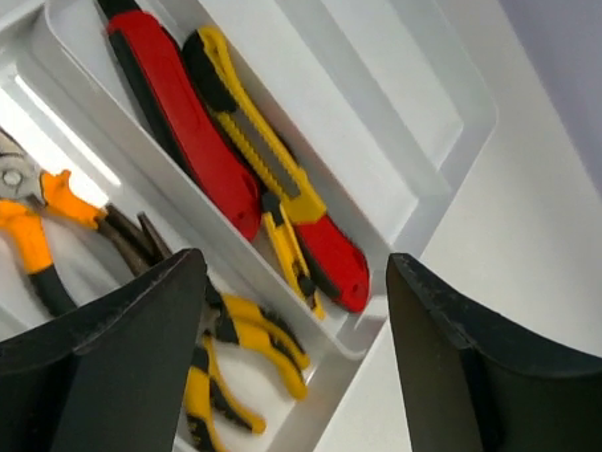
1. Which is further off, the point at column 133, row 196 or the point at column 375, row 298?
The point at column 375, row 298.
2. Which is further off, the point at column 521, row 241 or the point at column 305, row 309?
The point at column 521, row 241.
3. Which is further off, the point at column 389, row 438 or the point at column 487, row 8?
The point at column 487, row 8.
4. From the point at column 375, row 298, how far is the point at column 487, row 8? (in centimeters) No need to be exact.
34 centimeters.
5. Can you tell how far the point at column 182, row 8 is from the camera? (in centimeters) No need to be exact.
29 centimeters.
